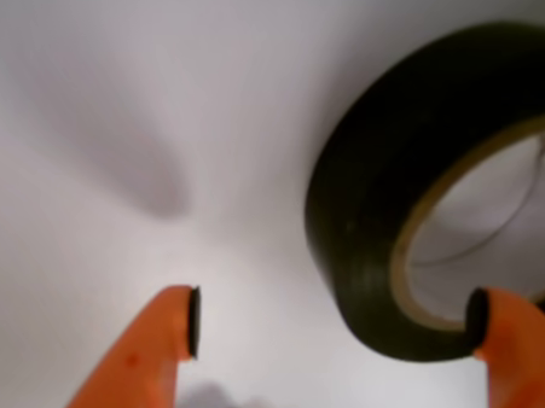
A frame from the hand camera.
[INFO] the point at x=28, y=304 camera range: 7 centimetres
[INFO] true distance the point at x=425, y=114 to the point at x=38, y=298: 7 centimetres
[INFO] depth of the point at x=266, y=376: 10 centimetres
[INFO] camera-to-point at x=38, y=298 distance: 7 centimetres
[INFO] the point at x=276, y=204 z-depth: 8 centimetres
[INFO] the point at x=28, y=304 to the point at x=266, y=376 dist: 6 centimetres
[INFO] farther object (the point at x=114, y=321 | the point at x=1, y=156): the point at x=114, y=321
